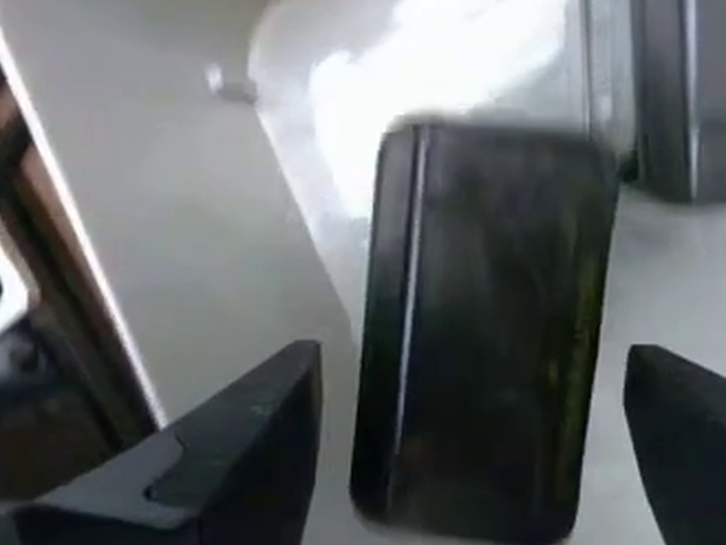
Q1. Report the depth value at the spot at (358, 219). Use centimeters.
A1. 18.3

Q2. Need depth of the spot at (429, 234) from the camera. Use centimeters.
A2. 9.0

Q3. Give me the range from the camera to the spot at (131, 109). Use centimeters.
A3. 13.2

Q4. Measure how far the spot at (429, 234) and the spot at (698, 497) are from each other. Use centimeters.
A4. 4.5

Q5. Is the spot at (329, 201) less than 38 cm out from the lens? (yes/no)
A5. Yes

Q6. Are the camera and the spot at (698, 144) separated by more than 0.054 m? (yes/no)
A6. Yes

